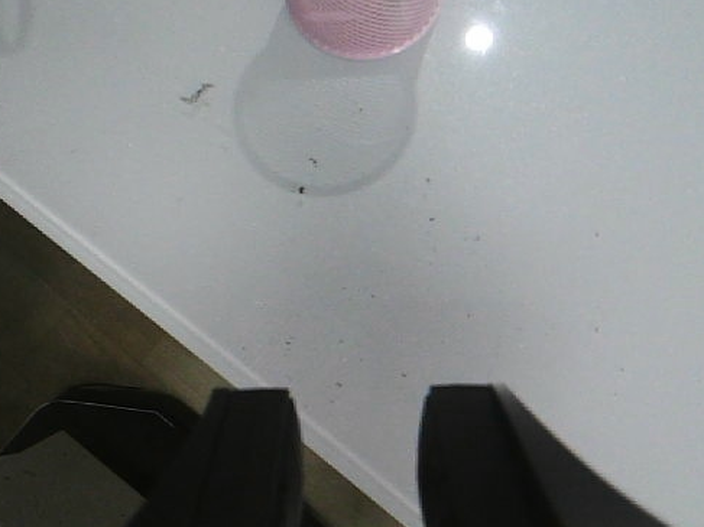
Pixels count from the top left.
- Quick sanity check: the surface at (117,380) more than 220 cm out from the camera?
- No
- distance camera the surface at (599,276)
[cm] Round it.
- 33 cm
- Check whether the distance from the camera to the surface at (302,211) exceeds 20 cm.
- Yes
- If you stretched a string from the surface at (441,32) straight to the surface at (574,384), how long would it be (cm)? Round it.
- 19 cm
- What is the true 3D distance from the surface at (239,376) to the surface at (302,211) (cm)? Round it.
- 8 cm
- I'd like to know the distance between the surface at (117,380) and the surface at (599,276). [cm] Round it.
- 88 cm
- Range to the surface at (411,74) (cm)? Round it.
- 36 cm
